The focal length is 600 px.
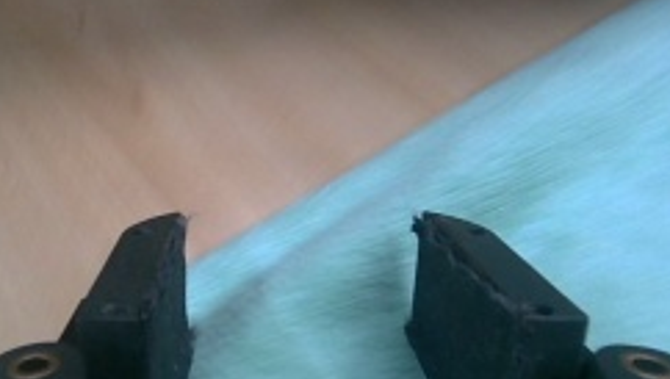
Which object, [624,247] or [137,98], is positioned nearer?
[624,247]

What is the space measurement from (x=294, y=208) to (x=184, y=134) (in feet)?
0.120

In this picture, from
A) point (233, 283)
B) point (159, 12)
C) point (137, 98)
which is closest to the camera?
point (233, 283)

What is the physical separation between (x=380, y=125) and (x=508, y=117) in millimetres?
30

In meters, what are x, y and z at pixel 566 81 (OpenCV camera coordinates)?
(0.053, -0.025, 0.150)

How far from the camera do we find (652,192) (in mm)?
125

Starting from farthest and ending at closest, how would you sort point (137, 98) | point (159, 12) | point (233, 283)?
point (159, 12), point (137, 98), point (233, 283)

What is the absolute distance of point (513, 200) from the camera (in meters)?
0.120

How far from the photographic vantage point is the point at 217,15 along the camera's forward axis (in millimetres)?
176

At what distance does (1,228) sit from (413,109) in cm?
10.3

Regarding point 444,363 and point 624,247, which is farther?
point 624,247

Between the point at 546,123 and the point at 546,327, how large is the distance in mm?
75

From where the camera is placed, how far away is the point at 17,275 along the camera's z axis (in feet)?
0.401

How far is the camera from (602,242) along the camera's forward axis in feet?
0.375

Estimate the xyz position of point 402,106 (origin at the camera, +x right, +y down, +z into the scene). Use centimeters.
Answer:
(1.6, -2.1, 15.6)

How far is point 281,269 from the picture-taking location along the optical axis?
0.340 ft

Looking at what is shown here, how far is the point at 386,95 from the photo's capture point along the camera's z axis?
0.159 meters

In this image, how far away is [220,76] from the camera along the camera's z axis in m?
0.161

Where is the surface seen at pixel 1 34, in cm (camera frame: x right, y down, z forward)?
(-9.9, -4.6, 16.9)

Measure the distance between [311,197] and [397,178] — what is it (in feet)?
0.073

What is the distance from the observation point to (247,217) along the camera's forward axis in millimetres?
134

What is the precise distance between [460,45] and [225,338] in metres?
0.110

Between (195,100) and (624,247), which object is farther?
(195,100)
